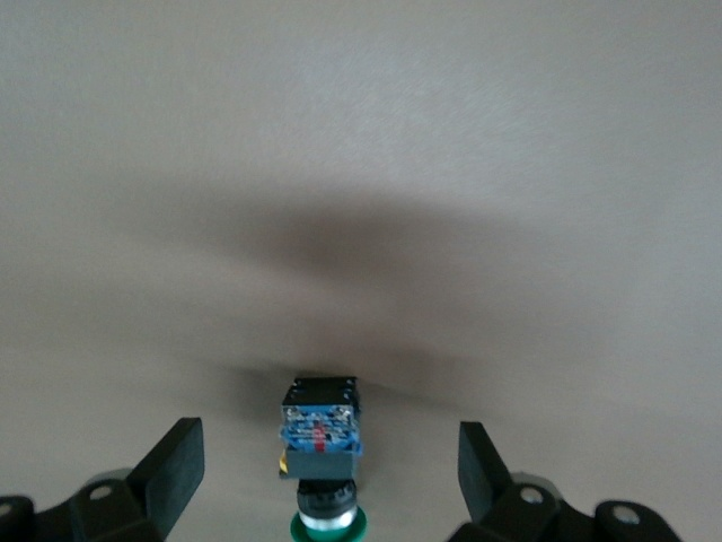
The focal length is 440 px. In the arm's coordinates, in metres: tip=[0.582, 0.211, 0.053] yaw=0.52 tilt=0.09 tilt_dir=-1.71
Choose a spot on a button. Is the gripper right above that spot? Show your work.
Button: pixel (322, 434)
Spot straight below the gripper: (347, 368)
Offset right in the picture ≈ -0.010 m
Offset up in the picture ≈ -0.020 m
Picture right, in the arm's axes = (cos(yaw), sin(yaw)) = (cos(0.52), sin(0.52)) = (0.868, 0.497)
Picture up, in the arm's axes = (-sin(yaw), cos(yaw)) = (-0.497, 0.868)
Move = offset right × picture right + offset up × picture up = -0.010 × (0.868, 0.497) + (-0.020) × (-0.497, 0.868) = (0.001, -0.022) m
Target = tip + move = (0.582, 0.211) + (0.001, -0.022) = (0.583, 0.189) m
Length of the move = √(0.001² + (-0.022)²) = 0.022 m
Lined up (within 0.02 m)? 0.022 ≥ 0.02, so no
